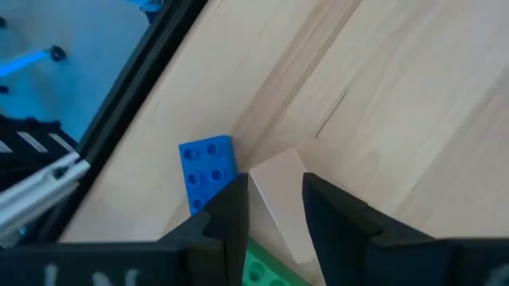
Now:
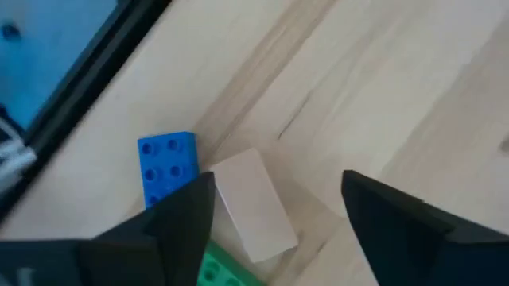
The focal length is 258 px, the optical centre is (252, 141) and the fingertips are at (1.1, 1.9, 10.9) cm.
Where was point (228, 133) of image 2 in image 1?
[265, 134]
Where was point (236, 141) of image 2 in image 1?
[274, 141]
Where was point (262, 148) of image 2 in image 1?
[301, 148]
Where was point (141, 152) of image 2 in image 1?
[183, 157]
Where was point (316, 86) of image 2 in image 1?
[352, 82]
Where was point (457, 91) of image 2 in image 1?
out of view
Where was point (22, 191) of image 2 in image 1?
[81, 199]
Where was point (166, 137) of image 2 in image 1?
[206, 141]
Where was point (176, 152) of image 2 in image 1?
[215, 156]
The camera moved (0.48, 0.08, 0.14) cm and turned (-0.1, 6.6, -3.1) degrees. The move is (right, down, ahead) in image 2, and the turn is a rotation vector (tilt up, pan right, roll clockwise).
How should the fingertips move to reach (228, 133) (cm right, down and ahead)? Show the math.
In image 1: (265, 134)
Lens distortion: small
Corrected for the turn = (265, 134) rotated by (0.1, -6.6, 3.1) degrees = (236, 133)
Parallax in x = 236 - 228 = 8 px, too small to triangulate
Depth ≈ 17.4 cm
Right of the camera = (x - centre x) × depth / focal length = (228 - 252) × 17.4 / 258 = -1.6 cm
Down from the camera = (y - centre y) × depth / focal length = (133 - 141) × 17.4 / 258 = -0.5 cm
From the fingertips = (right, down, depth) - fingertips = (-1.6, -0.5, 17.4) - (1.1, 1.9, 10.9) = (-2.7, -2.4, 6.5) cm
Would the fingertips close on that exact spot? no
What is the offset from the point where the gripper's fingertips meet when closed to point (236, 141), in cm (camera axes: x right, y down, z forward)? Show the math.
In image 1: (274, 141)
Lens distortion: small
Corrected for the turn = (274, 141) rotated by (0.1, -6.6, 3.1) degrees = (244, 141)
Parallax in x = 244 - 236 = 8 px, too small to triangulate
Depth ≈ 17.3 cm
Right of the camera = (x - centre x) × depth / focal length = (236 - 252) × 17.3 / 258 = -1.1 cm
Down from the camera = (y - centre y) × depth / focal length = (141 - 141) × 17.3 / 258 = 0.0 cm
From the fingertips = (right, down, depth) - fingertips = (-1.1, 0.0, 17.3) - (1.1, 1.9, 10.9) = (-2.2, -1.9, 6.4) cm
Would the fingertips close on that exact spot? no
